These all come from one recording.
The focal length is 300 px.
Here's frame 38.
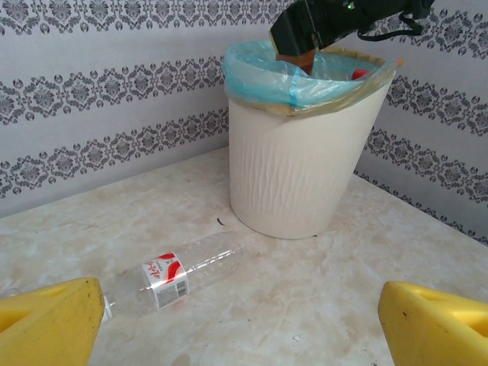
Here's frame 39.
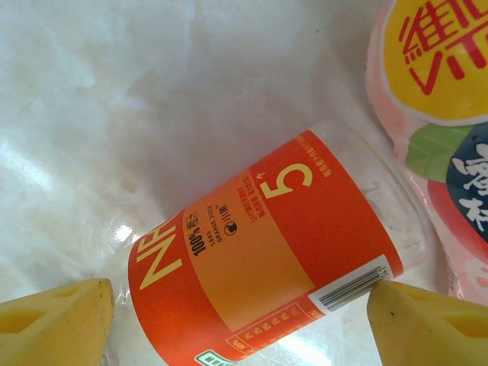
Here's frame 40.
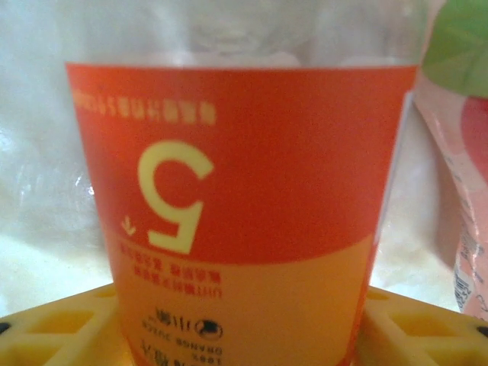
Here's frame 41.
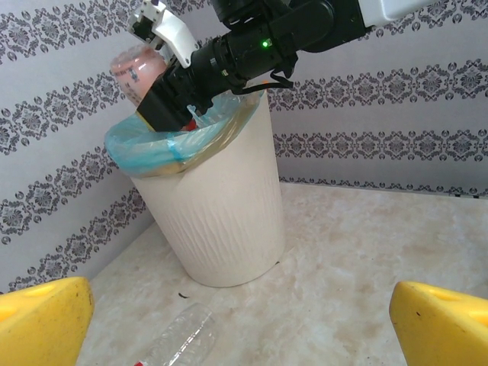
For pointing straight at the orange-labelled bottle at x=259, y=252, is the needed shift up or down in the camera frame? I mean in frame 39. up
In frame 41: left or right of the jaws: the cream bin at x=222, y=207 left
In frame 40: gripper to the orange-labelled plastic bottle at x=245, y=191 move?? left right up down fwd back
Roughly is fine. right by 0 cm; up by 5 cm; back by 3 cm
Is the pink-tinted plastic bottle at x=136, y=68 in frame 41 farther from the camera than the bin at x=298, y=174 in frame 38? no
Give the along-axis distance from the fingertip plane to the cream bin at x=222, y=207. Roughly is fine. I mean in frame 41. about 30 cm
